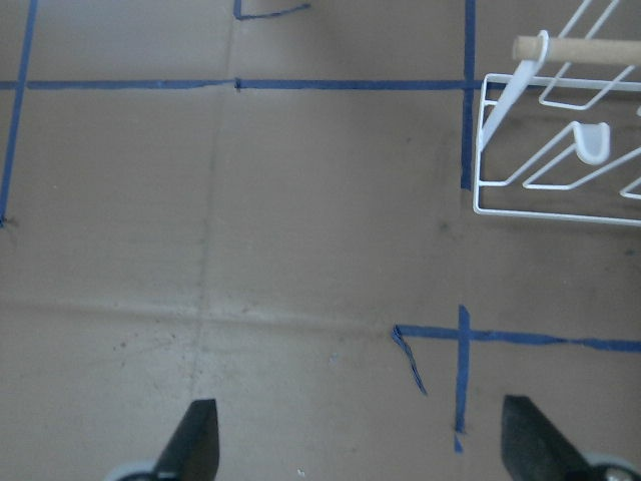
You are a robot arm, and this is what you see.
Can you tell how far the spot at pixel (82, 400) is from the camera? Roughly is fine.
around 462 mm

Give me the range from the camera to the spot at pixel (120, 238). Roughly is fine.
around 479 mm

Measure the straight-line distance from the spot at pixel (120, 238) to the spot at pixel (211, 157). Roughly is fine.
around 126 mm

